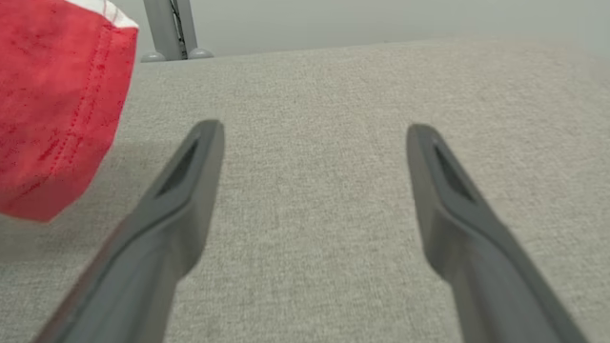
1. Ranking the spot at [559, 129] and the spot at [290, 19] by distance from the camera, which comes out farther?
The spot at [290, 19]
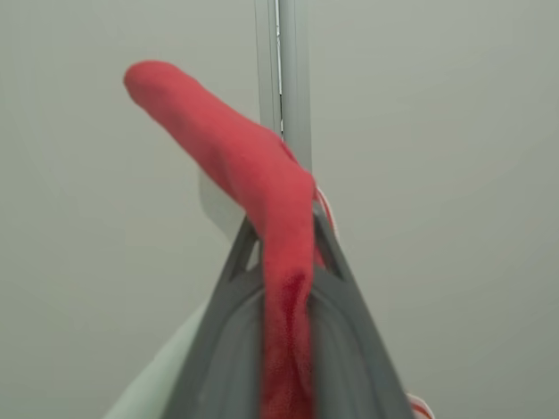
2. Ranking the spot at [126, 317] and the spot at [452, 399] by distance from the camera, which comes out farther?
The spot at [452, 399]
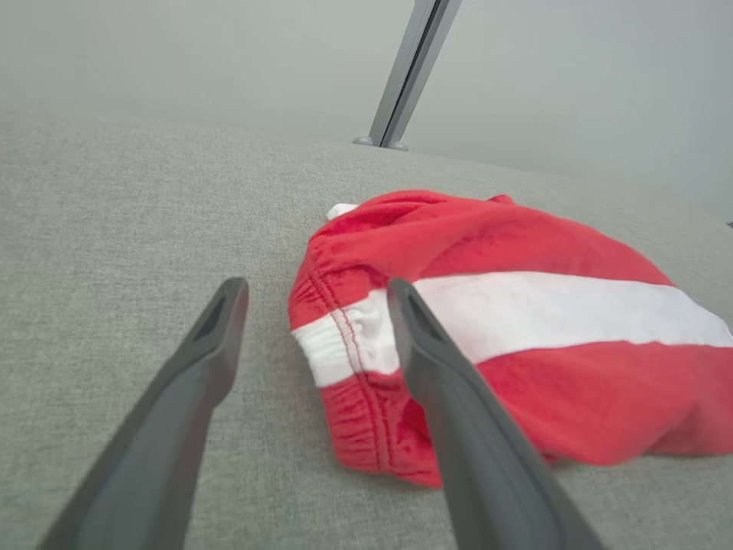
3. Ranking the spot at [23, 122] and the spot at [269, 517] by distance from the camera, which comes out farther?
The spot at [23, 122]
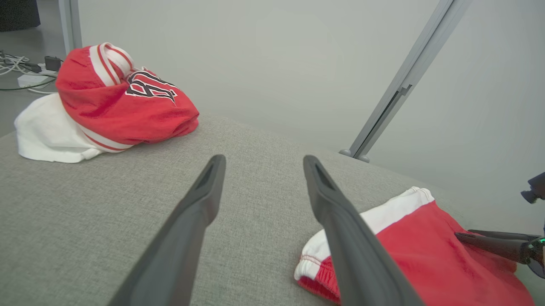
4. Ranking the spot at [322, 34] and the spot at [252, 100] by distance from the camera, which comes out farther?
The spot at [252, 100]
